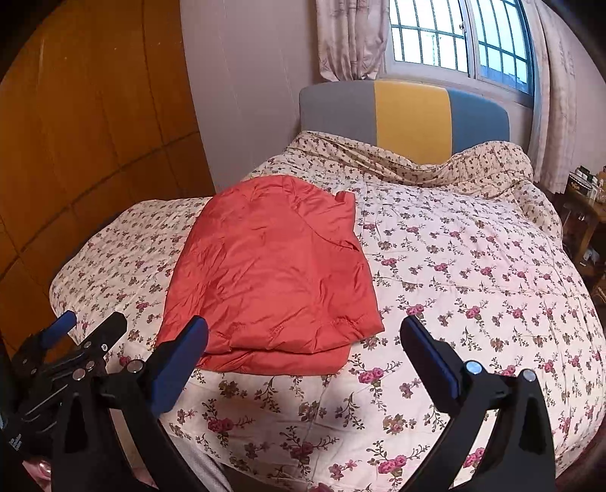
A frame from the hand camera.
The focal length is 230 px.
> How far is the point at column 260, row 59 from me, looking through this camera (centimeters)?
Looks like 111.2 centimeters.
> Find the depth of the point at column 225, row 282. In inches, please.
Depth: 10.1 inches.
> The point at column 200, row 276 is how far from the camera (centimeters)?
About 28.9 centimeters.
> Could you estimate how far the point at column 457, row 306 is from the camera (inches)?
About 12.0 inches.
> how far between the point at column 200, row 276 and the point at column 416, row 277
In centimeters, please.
Somewhere around 33.9 centimeters.
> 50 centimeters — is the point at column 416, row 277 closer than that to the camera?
Yep
